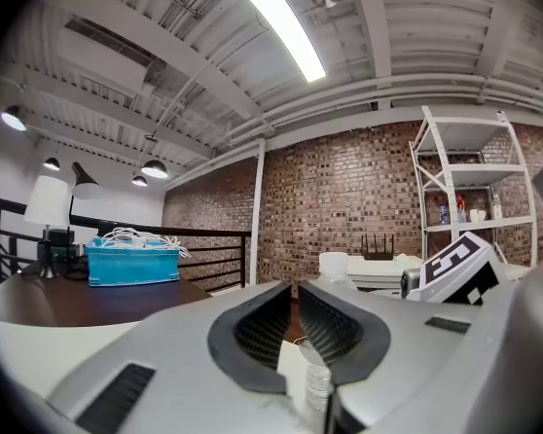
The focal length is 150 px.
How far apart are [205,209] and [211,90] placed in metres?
2.292

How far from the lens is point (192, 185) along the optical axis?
3627mm

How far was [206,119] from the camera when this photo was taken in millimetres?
2058

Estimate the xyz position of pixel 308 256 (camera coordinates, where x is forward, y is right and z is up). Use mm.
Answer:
(1739, 456, -490)

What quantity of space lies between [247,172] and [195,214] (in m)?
1.775

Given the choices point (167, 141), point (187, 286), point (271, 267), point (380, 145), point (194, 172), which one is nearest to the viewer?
point (187, 286)

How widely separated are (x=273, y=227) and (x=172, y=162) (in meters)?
3.874

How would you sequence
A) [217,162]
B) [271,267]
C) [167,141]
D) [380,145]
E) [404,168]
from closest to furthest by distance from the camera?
[404,168] < [380,145] < [271,267] < [167,141] < [217,162]

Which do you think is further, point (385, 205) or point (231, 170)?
point (231, 170)

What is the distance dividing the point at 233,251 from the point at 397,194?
2403 mm

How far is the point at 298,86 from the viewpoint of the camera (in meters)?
1.495

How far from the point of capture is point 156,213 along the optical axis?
4144mm

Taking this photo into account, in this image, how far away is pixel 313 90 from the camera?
1535mm

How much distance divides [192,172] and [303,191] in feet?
10.058

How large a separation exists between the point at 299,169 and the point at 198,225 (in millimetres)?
2550

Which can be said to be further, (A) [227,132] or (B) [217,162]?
(B) [217,162]

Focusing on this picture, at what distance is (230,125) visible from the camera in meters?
2.206

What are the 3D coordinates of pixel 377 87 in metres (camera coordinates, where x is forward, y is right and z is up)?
(1.022, 1.137, 1.439)

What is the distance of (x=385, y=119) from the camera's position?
50.60 inches

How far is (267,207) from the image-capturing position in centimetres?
218.2

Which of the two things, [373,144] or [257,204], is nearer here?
[373,144]

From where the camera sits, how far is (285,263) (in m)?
1.897

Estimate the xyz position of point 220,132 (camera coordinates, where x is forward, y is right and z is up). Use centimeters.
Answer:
(261.0, -104.5, 166.1)
